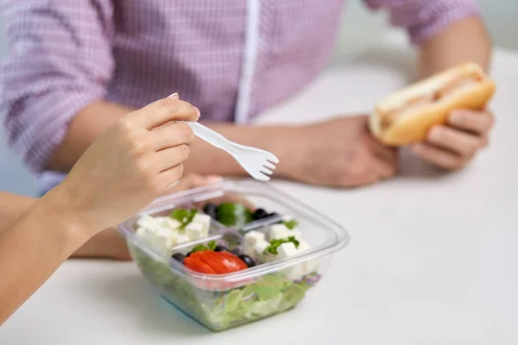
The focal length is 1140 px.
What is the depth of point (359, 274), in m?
0.958
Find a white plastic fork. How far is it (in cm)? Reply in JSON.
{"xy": [240, 153], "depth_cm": 86.7}
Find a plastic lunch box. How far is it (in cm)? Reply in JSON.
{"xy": [243, 284], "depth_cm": 84.7}
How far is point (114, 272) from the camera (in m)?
0.952
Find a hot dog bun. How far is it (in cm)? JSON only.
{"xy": [429, 103], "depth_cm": 116.6}
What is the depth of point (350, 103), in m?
1.339
